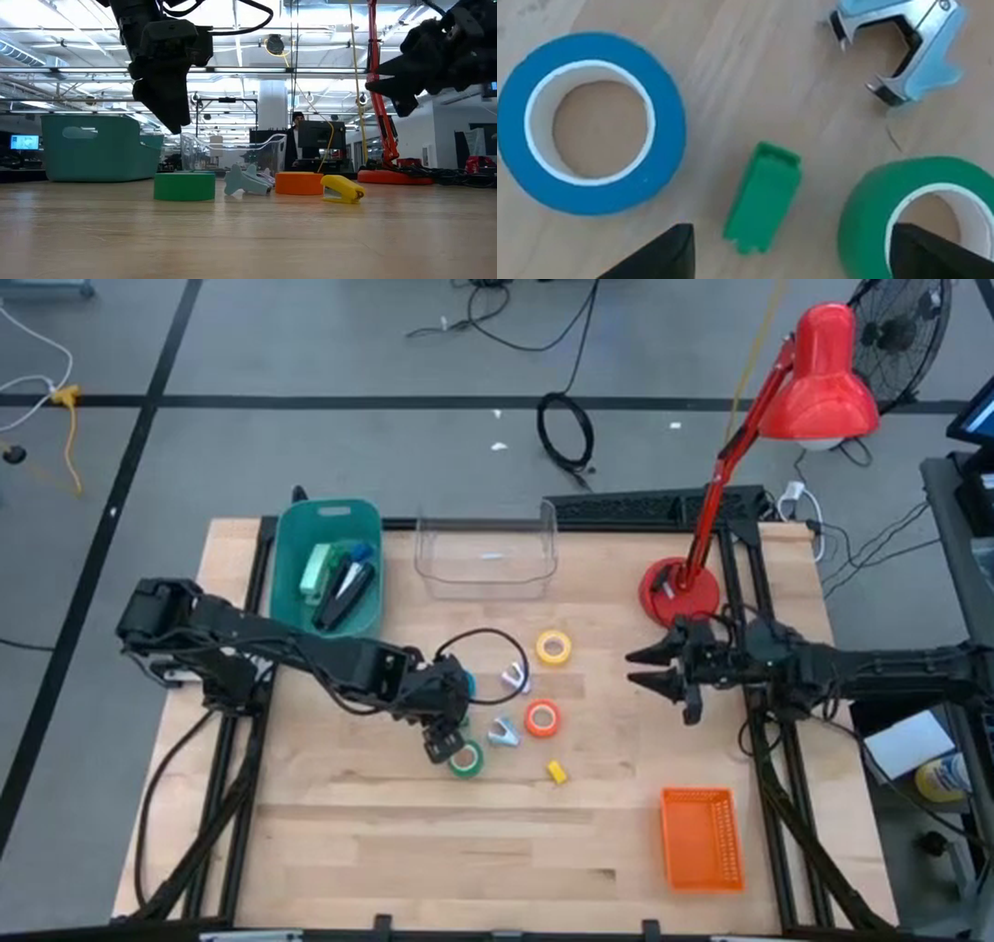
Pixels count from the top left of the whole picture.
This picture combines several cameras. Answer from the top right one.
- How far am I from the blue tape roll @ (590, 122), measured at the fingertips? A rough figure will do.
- 11 centimeters
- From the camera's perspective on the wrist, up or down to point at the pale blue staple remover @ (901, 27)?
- up
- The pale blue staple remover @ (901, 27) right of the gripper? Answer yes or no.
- yes
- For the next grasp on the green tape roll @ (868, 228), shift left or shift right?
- right
